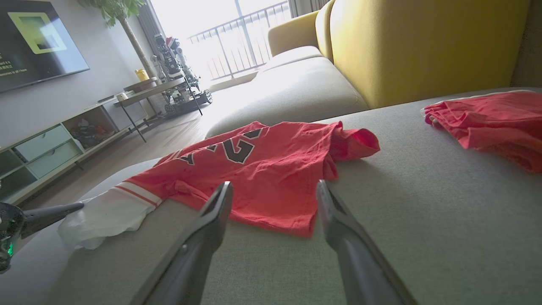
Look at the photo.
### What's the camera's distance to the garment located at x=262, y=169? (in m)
0.287

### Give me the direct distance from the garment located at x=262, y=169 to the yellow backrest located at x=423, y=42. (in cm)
47.7

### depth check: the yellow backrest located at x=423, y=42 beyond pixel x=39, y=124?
No

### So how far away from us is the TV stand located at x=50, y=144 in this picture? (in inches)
68.2

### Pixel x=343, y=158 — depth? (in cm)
27.8

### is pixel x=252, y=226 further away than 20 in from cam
No

